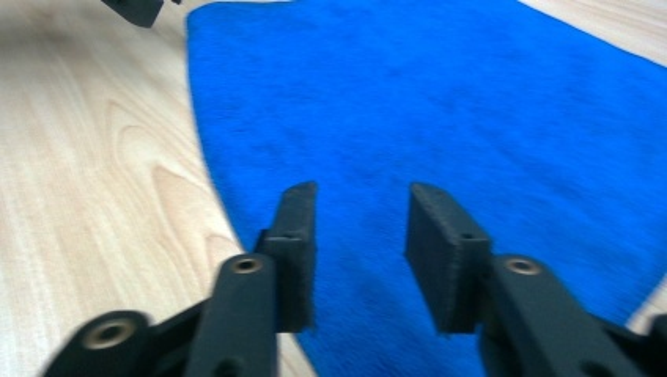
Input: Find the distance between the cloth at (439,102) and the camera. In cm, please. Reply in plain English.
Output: Looks like 21.0 cm.
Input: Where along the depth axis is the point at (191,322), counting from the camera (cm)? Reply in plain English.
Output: 6.5 cm, roughly.
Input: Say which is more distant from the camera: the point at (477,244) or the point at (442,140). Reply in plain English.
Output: The point at (442,140) sits farther back.
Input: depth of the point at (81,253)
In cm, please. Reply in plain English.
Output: The camera is 15.6 cm from the point at (81,253).
